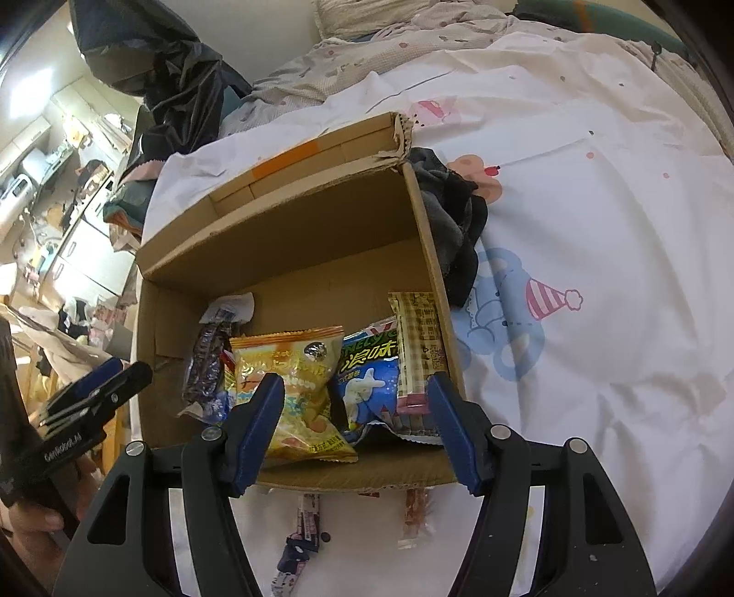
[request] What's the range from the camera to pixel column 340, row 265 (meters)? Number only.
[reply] 0.26
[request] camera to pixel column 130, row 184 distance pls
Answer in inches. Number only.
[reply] 16
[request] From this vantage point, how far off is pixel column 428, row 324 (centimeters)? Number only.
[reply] 18
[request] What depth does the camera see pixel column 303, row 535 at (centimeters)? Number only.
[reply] 18
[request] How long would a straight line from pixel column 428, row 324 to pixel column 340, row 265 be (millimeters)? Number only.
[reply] 114
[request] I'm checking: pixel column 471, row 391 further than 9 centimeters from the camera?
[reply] yes
